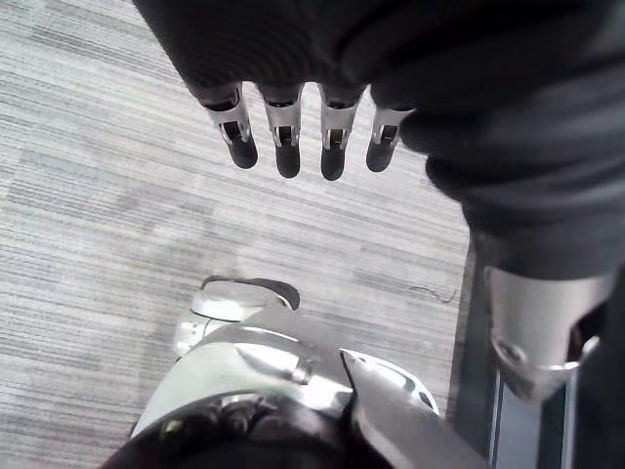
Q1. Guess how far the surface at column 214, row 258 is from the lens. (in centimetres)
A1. 55.9 centimetres

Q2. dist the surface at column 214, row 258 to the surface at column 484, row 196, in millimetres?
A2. 549 millimetres

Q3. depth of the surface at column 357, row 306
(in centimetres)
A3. 60.7 centimetres

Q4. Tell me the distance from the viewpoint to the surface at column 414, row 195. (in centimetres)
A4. 66.0 centimetres

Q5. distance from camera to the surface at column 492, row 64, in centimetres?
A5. 4.8 centimetres

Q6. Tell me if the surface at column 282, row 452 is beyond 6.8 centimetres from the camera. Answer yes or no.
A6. yes

